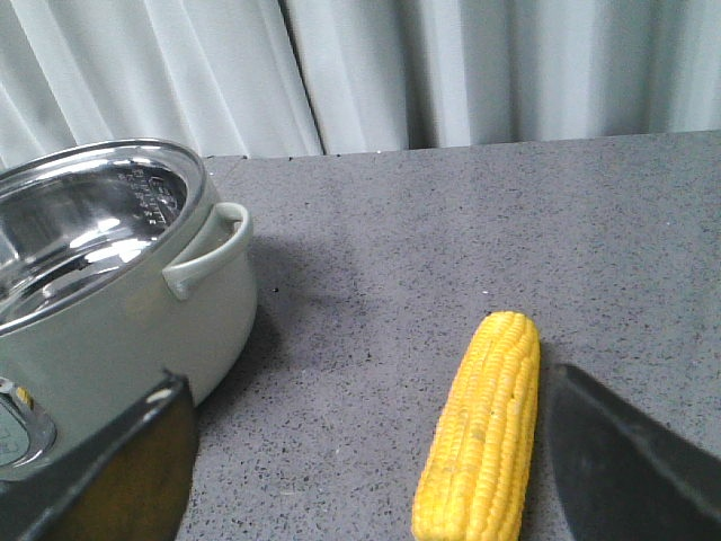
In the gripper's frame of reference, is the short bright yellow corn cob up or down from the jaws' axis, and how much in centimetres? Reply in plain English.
That's 11.9 centimeters down, gripper frame.
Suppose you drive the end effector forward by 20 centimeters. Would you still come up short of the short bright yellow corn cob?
No
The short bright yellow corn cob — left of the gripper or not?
No
